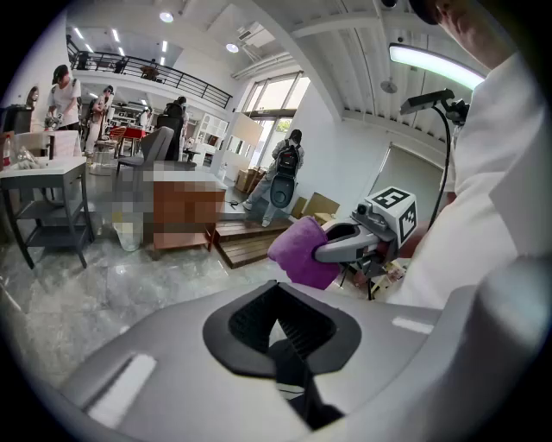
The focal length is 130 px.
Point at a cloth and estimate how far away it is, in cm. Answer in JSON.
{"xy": [297, 250], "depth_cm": 19.1}
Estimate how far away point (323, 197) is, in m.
2.824
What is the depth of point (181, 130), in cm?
124.3
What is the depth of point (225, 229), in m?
1.687
